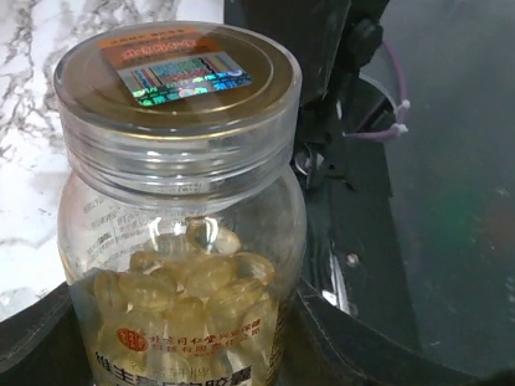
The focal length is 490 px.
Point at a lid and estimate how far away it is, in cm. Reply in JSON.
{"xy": [180, 109], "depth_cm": 6.8}
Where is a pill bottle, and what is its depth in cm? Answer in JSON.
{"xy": [184, 217], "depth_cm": 8.0}
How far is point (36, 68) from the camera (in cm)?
45.9
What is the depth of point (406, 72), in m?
0.547
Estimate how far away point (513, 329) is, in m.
0.393
